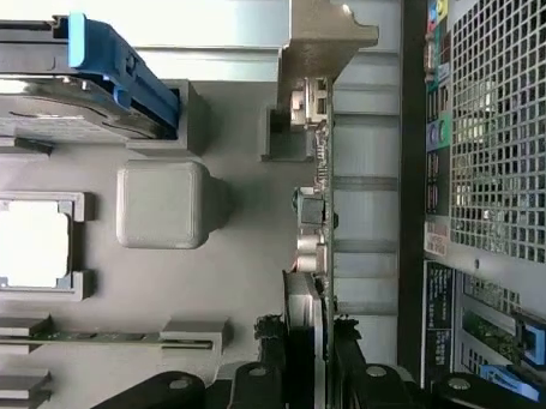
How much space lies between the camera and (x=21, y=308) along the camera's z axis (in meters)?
0.295

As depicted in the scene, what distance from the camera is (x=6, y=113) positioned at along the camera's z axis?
18.6 centimetres

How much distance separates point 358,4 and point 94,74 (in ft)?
0.660

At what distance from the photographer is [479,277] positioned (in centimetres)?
20.6

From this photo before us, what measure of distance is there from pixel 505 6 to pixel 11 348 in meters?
0.306

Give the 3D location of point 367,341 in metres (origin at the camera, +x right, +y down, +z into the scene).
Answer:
(0.060, 0.087, 0.299)

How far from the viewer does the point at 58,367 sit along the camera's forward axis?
298 mm

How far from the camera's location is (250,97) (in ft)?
0.970

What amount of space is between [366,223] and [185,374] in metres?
0.211

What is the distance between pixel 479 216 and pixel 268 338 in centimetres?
12.2

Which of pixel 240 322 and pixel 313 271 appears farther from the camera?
pixel 240 322

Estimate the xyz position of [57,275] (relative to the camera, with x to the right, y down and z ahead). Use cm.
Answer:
(-12.8, 4.2, 28.2)

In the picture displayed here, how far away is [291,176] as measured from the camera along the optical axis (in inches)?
11.62

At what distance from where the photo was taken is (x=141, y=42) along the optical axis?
301 mm

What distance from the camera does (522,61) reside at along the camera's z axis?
0.172 metres

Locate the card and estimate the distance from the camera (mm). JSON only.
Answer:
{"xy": [312, 300], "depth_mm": 144}

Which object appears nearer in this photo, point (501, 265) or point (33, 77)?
point (33, 77)

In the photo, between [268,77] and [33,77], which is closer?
[33,77]
